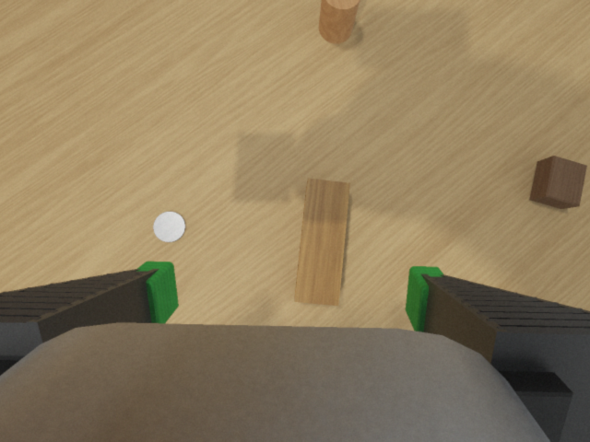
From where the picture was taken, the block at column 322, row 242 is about 0.228m away.
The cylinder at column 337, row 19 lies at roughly 0.241m from the camera.
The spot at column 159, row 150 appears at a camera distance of 0.260m.
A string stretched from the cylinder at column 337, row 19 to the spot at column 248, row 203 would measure 0.151m.
